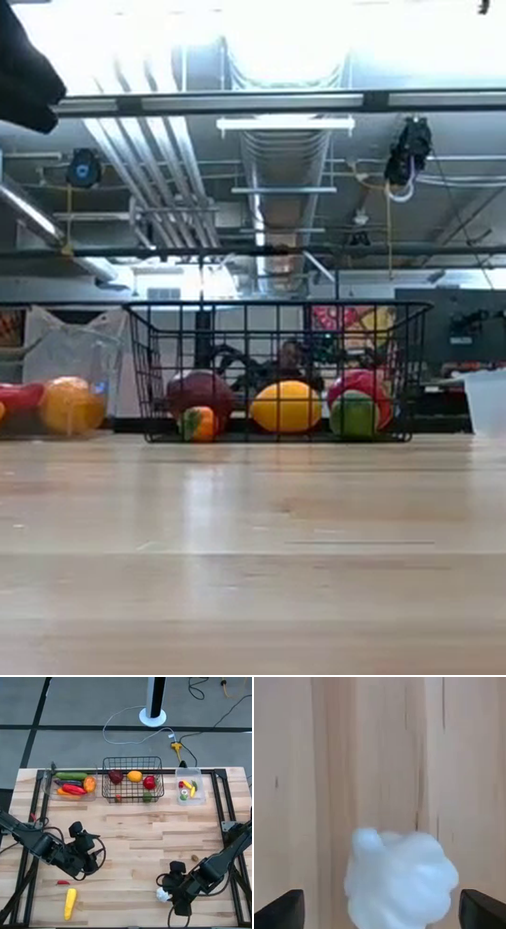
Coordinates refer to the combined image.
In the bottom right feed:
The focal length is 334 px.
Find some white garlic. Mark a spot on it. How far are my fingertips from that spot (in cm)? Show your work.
Where the fingertips would meet: at (390, 907), depth ≈ 10.9 cm
White garlic: at (398, 886), depth ≈ 15.2 cm
Ahead = object depth - fingertip depth = 15.2 - 10.9 = 4.3 cm
Right of the fingertips ≈ 0.8 cm
Down from the fingertips ≈ -0.2 cm
Straight-line distance = √(ahead² + right² + down²) = √(4.3² + 0.8² + (-0.2)²) = 4.4 cm
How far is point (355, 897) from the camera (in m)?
0.160
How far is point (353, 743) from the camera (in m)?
0.214
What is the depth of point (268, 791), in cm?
22.3
